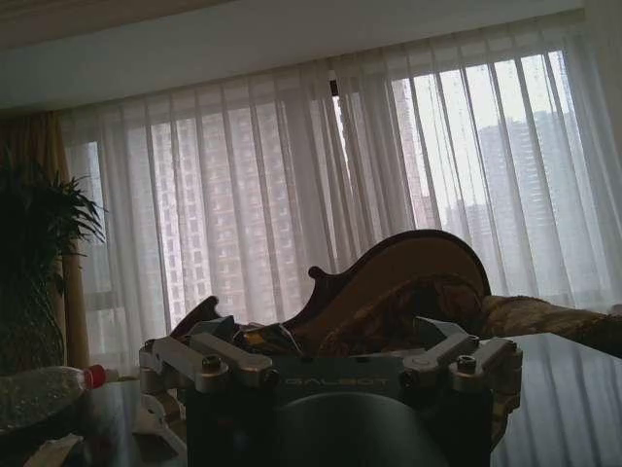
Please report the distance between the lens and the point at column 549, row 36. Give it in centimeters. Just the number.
246.3
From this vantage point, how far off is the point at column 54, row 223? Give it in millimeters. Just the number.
1939
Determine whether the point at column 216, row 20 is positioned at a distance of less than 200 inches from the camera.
Yes
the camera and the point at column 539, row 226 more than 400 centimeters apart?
No
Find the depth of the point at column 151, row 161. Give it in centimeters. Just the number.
265.3
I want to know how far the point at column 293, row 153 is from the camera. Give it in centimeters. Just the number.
255.4
